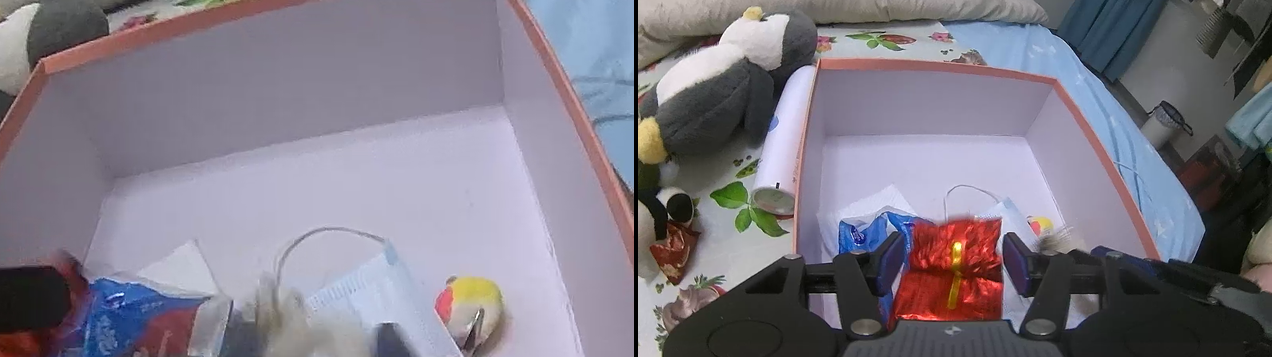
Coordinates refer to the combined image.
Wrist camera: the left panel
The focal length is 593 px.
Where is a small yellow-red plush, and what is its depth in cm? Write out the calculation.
Location: (469, 305)
Edges: (446, 329), (501, 292)
Span in pixels = √((501 − 446)² + (329 − 292)²) = 66 px
True span ≈ 3.2 cm
Distance = focal length × true span ÷ span in pixels = 593 × 3.2 ÷ 66 = 28.8 cm
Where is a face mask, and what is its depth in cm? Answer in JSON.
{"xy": [361, 293], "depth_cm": 30.7}
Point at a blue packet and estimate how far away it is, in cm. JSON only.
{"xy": [138, 324], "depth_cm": 27.4}
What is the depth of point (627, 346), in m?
0.184
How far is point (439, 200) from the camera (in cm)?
35.5
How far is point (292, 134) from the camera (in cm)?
41.9
